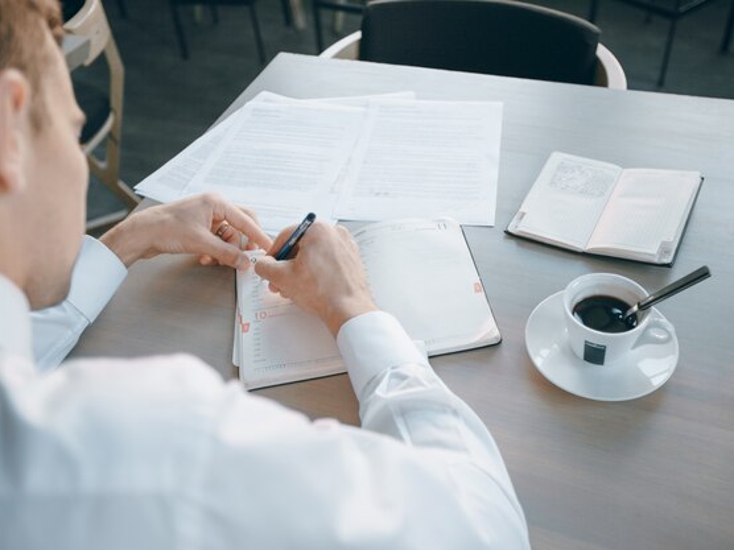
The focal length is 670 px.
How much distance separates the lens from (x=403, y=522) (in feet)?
1.59

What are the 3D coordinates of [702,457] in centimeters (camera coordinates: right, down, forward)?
(34, 18, 67)

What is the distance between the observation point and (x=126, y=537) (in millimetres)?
394

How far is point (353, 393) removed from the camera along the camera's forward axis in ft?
2.49

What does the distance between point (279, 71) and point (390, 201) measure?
47 centimetres

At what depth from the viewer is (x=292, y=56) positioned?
1.34 meters

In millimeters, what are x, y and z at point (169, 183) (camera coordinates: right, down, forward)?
(-312, -144, 1062)

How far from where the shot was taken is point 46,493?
1.27ft

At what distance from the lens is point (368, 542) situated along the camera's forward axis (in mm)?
451

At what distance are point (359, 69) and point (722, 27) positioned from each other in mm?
2493

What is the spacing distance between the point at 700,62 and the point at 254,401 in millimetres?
2927

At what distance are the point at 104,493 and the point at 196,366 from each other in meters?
0.10

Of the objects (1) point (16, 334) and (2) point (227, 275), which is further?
(2) point (227, 275)

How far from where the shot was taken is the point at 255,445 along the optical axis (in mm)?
428

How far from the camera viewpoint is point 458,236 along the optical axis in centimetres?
93

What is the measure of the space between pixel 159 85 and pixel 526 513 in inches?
111

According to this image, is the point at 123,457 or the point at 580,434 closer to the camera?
the point at 123,457

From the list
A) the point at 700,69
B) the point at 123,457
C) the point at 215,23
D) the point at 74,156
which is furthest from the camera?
the point at 215,23

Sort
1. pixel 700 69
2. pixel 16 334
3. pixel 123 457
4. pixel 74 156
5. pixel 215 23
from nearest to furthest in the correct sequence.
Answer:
pixel 123 457 → pixel 16 334 → pixel 74 156 → pixel 700 69 → pixel 215 23

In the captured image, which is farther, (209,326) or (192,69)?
(192,69)

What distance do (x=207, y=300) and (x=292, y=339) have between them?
0.15 metres

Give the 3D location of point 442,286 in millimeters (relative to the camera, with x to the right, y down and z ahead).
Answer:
(97, 15, 858)

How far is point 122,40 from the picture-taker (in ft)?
11.1
